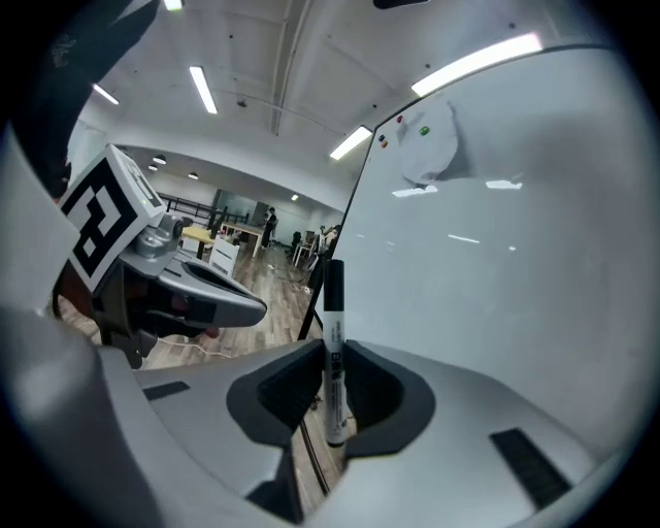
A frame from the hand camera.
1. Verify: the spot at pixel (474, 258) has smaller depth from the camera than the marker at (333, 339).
No.
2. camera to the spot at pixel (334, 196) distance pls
406.1cm.
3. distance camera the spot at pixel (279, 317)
196.0cm.
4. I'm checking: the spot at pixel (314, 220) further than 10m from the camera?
No.
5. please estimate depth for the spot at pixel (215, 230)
162.5cm.
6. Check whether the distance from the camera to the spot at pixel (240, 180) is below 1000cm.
Yes.
